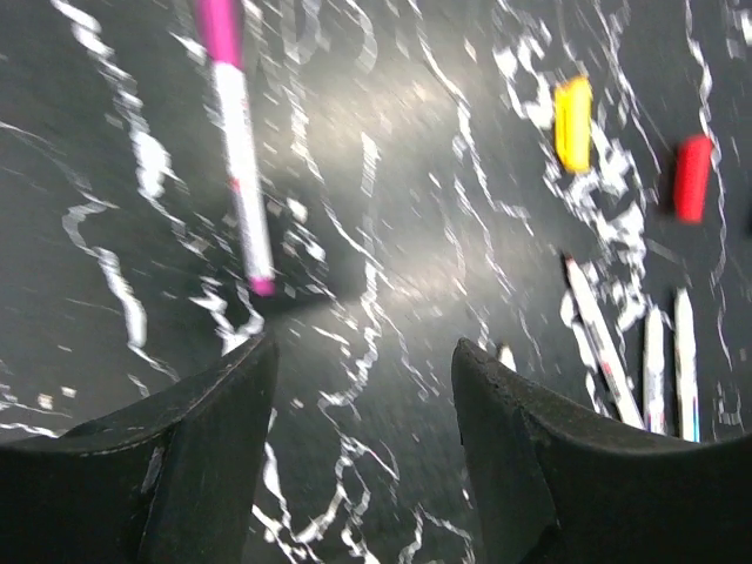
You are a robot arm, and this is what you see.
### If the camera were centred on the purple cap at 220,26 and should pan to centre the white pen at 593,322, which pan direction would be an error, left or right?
left

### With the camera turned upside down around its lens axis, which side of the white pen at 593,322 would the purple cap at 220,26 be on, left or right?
right

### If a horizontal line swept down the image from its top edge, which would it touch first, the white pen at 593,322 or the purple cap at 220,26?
the purple cap

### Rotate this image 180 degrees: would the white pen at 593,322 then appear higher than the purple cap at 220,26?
yes

